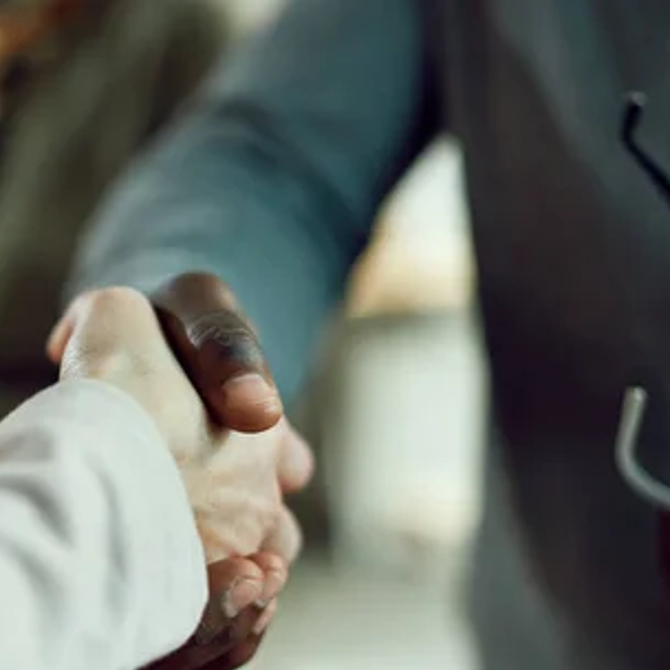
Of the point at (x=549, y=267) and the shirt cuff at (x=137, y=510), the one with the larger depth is the point at (x=549, y=267).
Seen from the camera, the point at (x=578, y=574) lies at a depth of 109 centimetres.
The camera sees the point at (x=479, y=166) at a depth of 104 centimetres.
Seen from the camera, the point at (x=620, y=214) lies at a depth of 97 centimetres.
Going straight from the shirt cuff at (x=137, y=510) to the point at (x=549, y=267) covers 35 centimetres.
